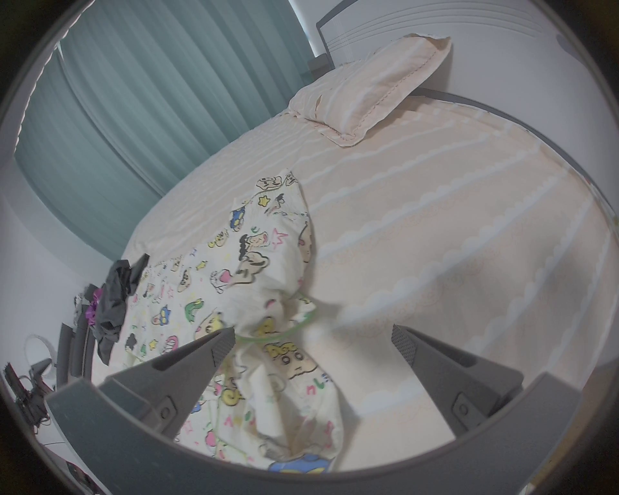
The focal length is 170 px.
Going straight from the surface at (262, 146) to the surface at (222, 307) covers 581 mm.
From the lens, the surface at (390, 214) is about 183 mm away.
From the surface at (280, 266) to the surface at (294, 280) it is 20 mm.
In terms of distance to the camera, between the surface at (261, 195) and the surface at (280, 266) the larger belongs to the surface at (261, 195).
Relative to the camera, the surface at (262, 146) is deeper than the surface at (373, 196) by 311 mm.
